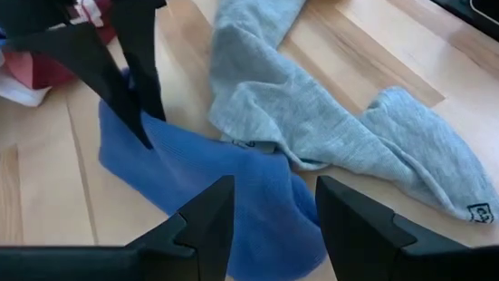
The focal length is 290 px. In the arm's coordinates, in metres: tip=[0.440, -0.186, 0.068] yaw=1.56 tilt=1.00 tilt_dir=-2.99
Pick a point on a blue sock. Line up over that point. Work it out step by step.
Blue sock: pixel (253, 204)
Spot straight below the gripper: (286, 211)
Gap right in the picture ~ -0.015 m
Gap up in the picture ~ 0.005 m
Picture right, in the arm's axes = (cos(yaw), sin(yaw)) = (cos(1.56), sin(1.56)) = (0.011, 1.000)
Picture up, in the arm's axes = (-sin(yaw), cos(yaw)) = (-1.000, 0.011)
Move = gap right * picture right + gap up * picture up = -0.015 * (0.011, 1.000) + 0.005 * (-1.000, 0.011) = (-0.005, -0.015) m
Target = tip + move = (0.440, -0.186) + (-0.005, -0.015) = (0.435, -0.201) m
Distance to move = sqrt((-0.005)**2 + (-0.015)**2) = 0.016 m
Lined up before moving (within 0.02 m)? 0.016 < 0.02, so yes
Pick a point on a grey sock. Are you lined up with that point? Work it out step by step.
Grey sock: pixel (321, 128)
Spot straight below the gripper: (286, 211)
Gap right in the picture ~ 0.020 m
Gap up in the picture ~ 0.050 m
Picture right, in the arm's axes = (cos(yaw), sin(yaw)) = (cos(1.56), sin(1.56)) = (0.011, 1.000)
Picture up, in the arm's axes = (-sin(yaw), cos(yaw)) = (-1.000, 0.011)
Move = gap right * picture right + gap up * picture up = 0.020 * (0.011, 1.000) + 0.050 * (-1.000, 0.011) = (-0.050, 0.021) m
Target = tip + move = (0.440, -0.186) + (-0.050, 0.021) = (0.390, -0.165) m
Distance to move = sqrt((-0.050)**2 + 0.021**2) = 0.054 m
Lined up (within 0.02 m)? 0.054 >= 0.02, so no
